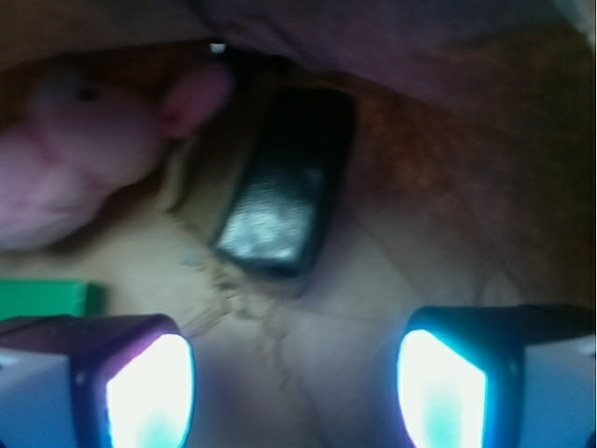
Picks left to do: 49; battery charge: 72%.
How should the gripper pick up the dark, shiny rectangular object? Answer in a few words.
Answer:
Grip it across its narrow sides
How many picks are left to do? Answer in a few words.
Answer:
49 picks
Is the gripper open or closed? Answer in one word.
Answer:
Open
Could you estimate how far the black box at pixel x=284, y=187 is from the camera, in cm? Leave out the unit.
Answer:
9
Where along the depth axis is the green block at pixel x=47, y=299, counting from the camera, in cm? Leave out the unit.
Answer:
9
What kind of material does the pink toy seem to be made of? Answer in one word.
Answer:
Fabric
